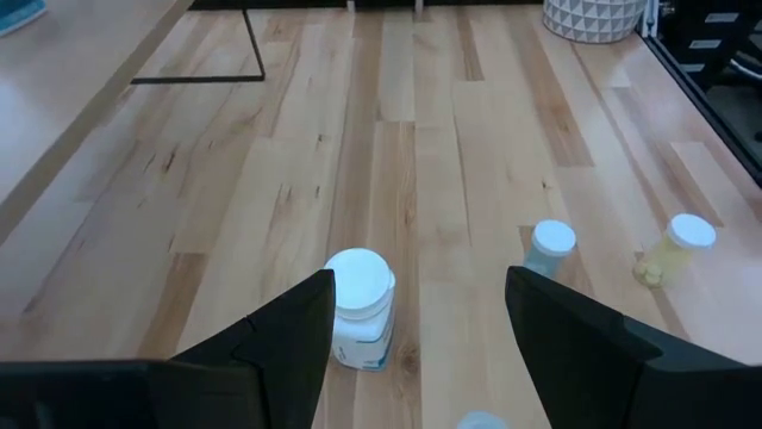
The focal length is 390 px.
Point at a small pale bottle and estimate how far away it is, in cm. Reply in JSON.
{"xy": [688, 236], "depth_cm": 25.2}
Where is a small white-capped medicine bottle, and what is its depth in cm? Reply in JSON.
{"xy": [363, 319], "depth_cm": 21.1}
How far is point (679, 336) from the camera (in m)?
0.273
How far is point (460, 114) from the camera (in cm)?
43.8
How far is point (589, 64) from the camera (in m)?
0.498
